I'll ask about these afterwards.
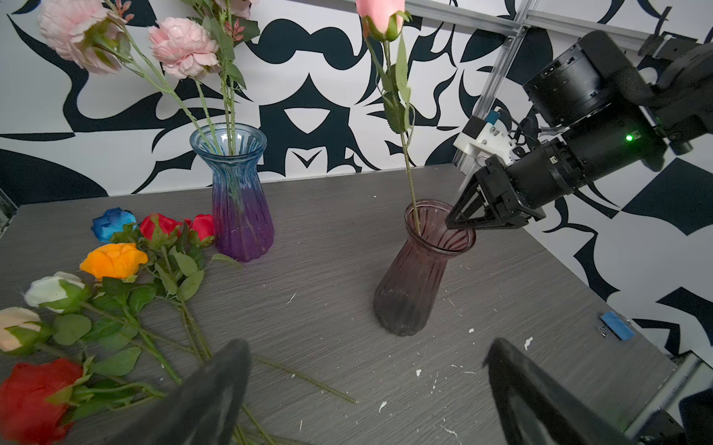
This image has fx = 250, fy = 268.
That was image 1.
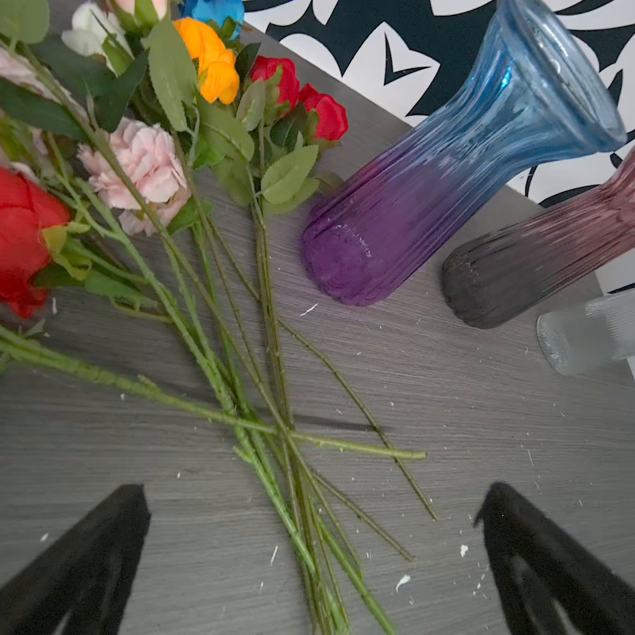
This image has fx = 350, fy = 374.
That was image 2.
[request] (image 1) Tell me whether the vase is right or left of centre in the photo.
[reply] left
